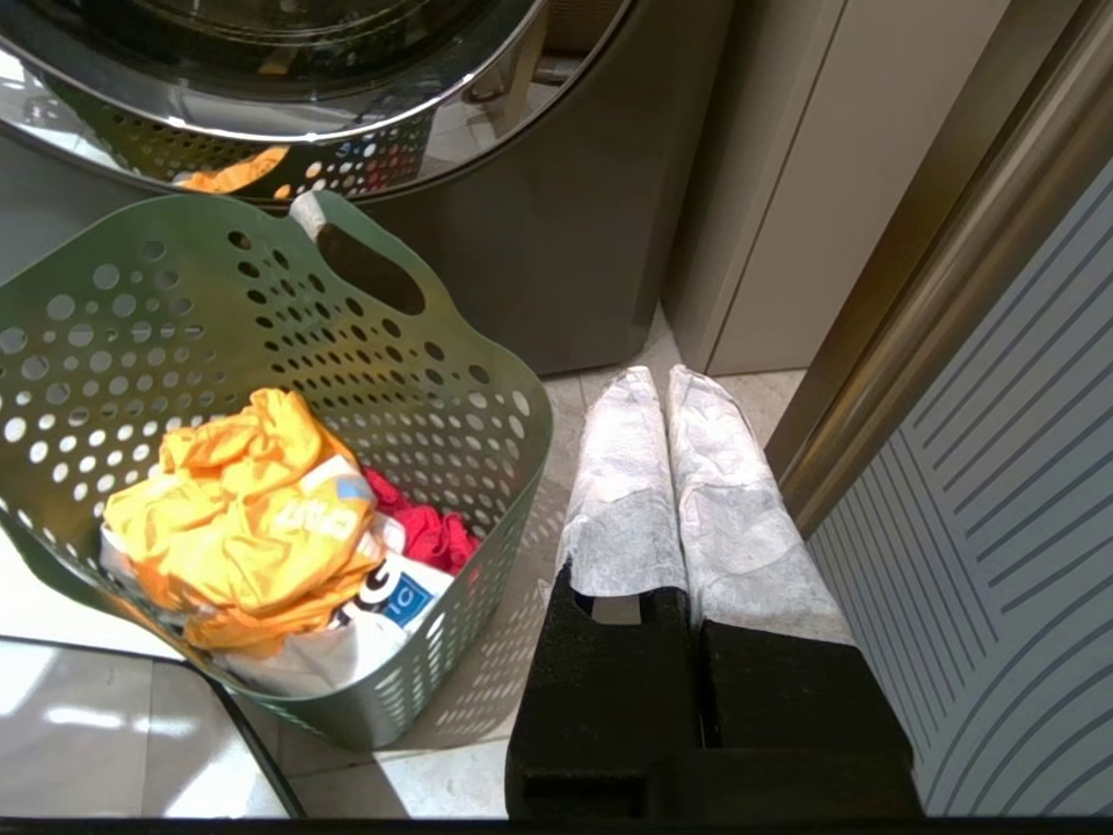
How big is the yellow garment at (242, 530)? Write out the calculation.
Real size ≈ 19.9 cm
Opposite edges: (140, 586), (357, 469)
Size in the image = √((357 − 140)² + (586 − 469)²) = 247 px
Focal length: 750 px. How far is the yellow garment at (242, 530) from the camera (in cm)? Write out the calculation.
Depth = focal length × real size / size in the image = 750 × 19.9 / 247 = 60.4 cm
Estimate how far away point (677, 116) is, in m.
0.633
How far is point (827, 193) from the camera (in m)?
0.697
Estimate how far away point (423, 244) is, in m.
0.678
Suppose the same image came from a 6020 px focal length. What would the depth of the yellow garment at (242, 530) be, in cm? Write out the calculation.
Depth = focal length × real size / size in the image = 6020 × 19.9 / 247 = 485.0 cm
